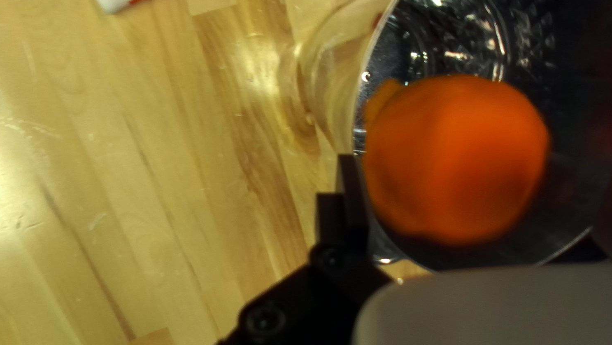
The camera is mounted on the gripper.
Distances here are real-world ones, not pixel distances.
As the crow flies, the spot at [217, 95] to the spot at [294, 114] is 6.4 centimeters.
The Euclidean distance from the spot at [29, 149] to the spot at [20, 297] measures 12.4 centimeters.
The distance between the camera and the spot at [196, 153] comes out to 34.6 centimeters.
The estimated depth of the spot at [29, 149] from the camera is 30.9 centimeters.
From the lens, the spot at [20, 297] is about 34.0 centimeters away.
